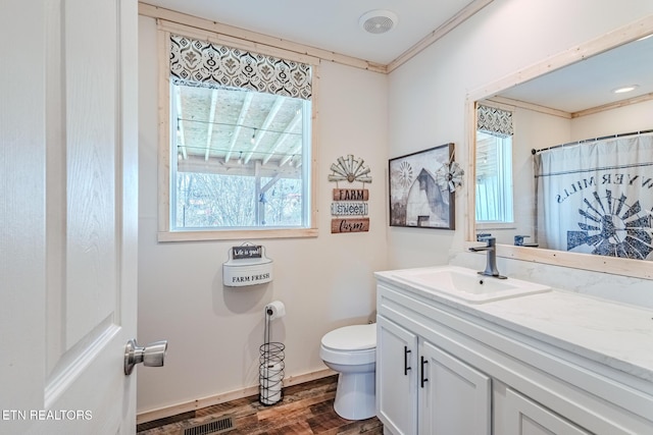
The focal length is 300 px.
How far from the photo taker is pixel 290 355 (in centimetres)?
227

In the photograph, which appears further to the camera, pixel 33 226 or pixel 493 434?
pixel 493 434

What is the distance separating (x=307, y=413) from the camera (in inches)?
76.3

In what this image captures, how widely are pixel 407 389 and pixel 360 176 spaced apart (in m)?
1.58

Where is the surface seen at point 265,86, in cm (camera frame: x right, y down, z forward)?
(-43, -94, 217)

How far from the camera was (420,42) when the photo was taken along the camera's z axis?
220 centimetres

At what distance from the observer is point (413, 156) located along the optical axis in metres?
2.28

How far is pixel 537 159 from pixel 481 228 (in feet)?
1.54

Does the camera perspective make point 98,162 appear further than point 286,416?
No

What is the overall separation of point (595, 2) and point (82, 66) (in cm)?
183

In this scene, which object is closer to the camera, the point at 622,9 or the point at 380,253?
the point at 622,9

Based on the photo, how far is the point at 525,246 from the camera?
5.15 ft

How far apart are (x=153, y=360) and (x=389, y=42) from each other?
2.39m

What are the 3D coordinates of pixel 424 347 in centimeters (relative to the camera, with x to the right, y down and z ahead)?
(45, 60, 139)

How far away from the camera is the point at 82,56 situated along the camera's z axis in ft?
1.58

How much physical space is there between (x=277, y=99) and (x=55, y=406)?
7.26ft

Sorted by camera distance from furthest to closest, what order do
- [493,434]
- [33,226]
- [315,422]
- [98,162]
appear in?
[315,422] > [493,434] > [98,162] > [33,226]

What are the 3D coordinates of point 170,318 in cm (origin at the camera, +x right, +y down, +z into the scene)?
(-99, 65, 194)

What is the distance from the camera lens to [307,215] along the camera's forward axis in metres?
2.37

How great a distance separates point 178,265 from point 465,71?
219cm

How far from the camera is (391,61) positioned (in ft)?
8.29

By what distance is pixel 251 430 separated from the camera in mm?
1785

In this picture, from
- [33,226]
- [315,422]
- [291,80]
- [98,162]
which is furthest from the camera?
[291,80]
